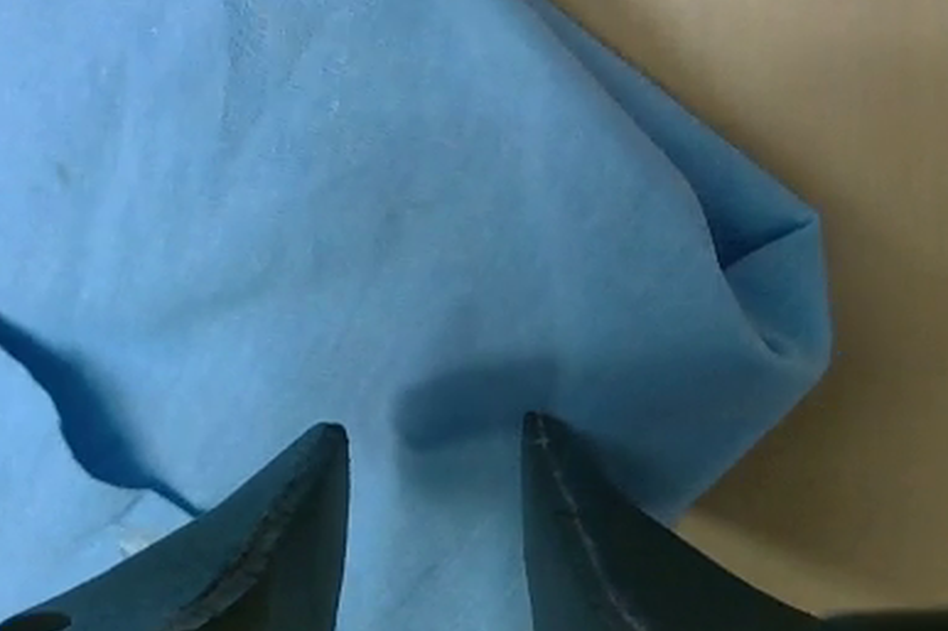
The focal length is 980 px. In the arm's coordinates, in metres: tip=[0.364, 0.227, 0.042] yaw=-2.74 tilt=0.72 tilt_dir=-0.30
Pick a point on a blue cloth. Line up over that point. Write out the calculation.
Blue cloth: at (124, 146)
Where the gripper would land: (458, 426)
Offset right in the picture ≈ -0.071 m
Offset up in the picture ≈ 0.035 m
Picture right, in the arm's axes = (cos(yaw), sin(yaw)) = (cos(-2.74), sin(-2.74)) = (-0.920, -0.391)
Picture up, in the arm's axes = (-sin(yaw), cos(yaw)) = (0.391, -0.920)
Move = offset right * picture right + offset up * picture up = -0.071 * (-0.920, -0.391) + 0.035 * (0.391, -0.920) = (0.079, -0.004) m
Target = tip + move = (0.364, 0.227) + (0.079, -0.004) = (0.443, 0.223) m
Length of the move = sqrt(0.079^2 + (-0.004)^2) = 0.079 m
Lined up before the move (within 0.02 m)? 0.079 >= 0.02, so no
